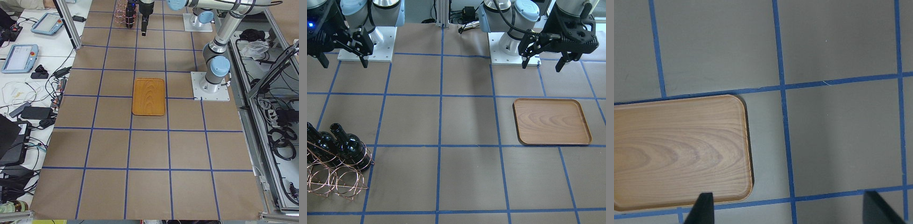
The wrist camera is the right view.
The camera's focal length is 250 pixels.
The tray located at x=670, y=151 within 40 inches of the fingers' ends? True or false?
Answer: True.
